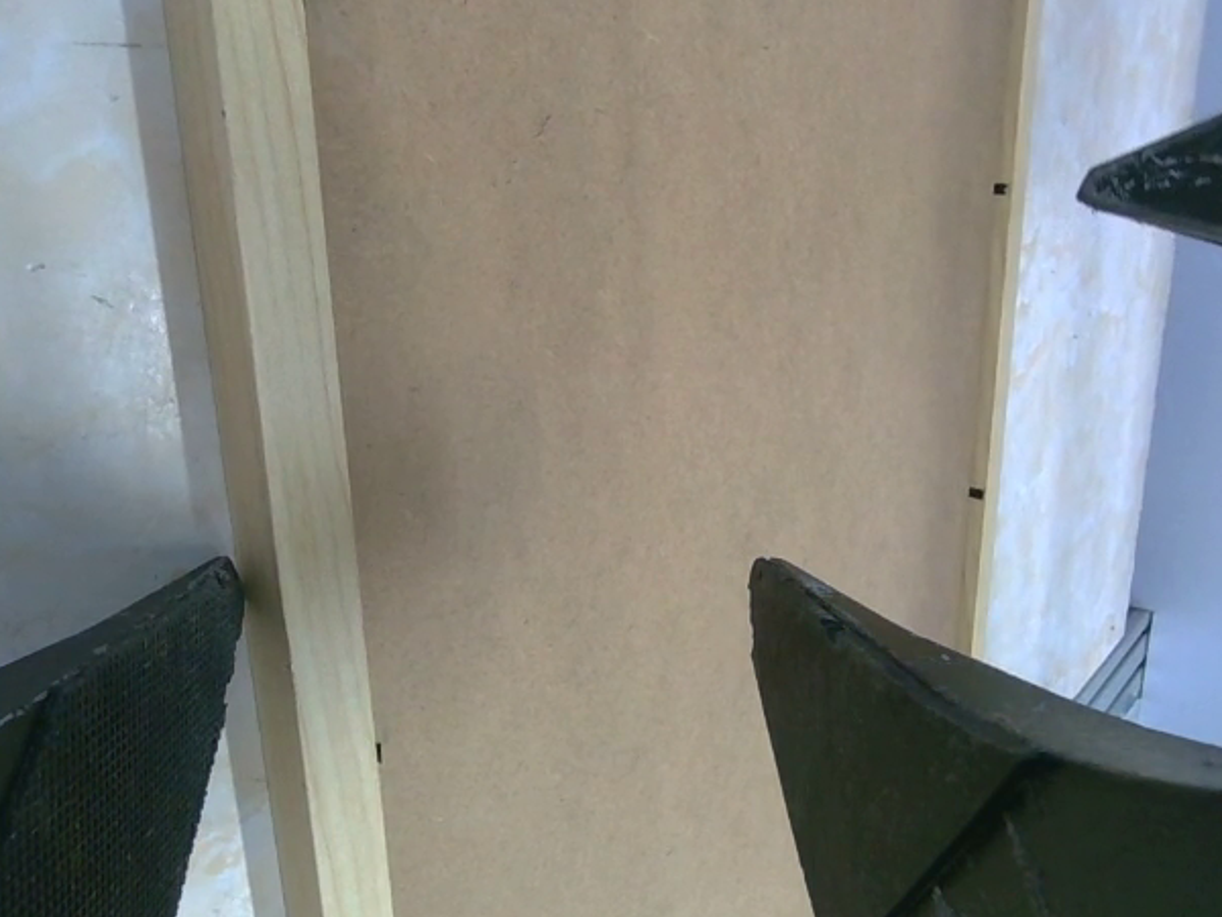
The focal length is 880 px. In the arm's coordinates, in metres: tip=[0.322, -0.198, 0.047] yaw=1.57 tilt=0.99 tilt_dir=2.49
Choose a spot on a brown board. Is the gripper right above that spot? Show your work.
Brown board: pixel (660, 208)
Going straight down, the gripper lands at: (398, 555)
Offset right in the picture ~ 0.074 m
Offset up in the picture ~ 0.072 m
Picture right, in the arm's axes = (cos(yaw), sin(yaw)) = (cos(1.57), sin(1.57)) = (0.001, 1.000)
Picture up, in the arm's axes = (-sin(yaw), cos(yaw)) = (-1.000, 0.001)
Move = offset right * picture right + offset up * picture up = 0.074 * (0.001, 1.000) + 0.072 * (-1.000, 0.001) = (-0.072, 0.074) m
Goal = tip + move = (0.322, -0.198) + (-0.072, 0.074) = (0.250, -0.124) m
Length of the move = sqrt((-0.072)**2 + 0.074**2) = 0.103 m
Lined up (within 0.02 m)? 0.103 >= 0.02, so no
